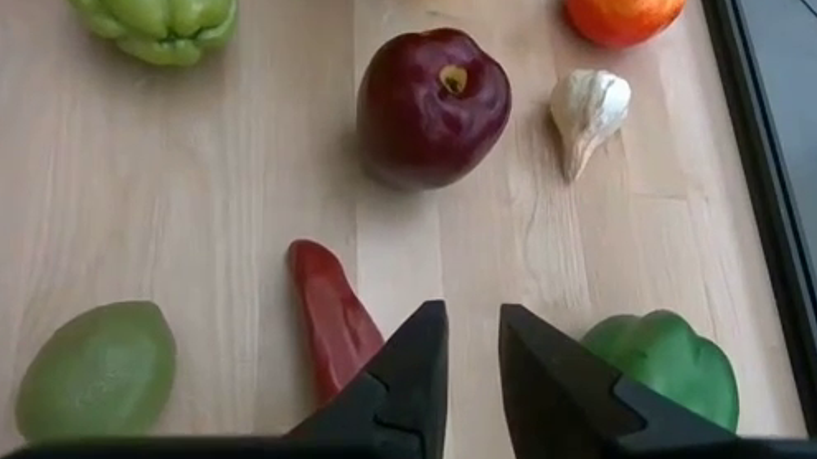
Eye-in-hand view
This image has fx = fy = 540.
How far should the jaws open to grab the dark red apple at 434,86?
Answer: About 0.070 m.
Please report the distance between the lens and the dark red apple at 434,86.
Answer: About 0.230 m.
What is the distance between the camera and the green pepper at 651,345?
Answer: About 0.247 m.
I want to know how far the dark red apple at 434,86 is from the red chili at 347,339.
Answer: About 0.115 m.
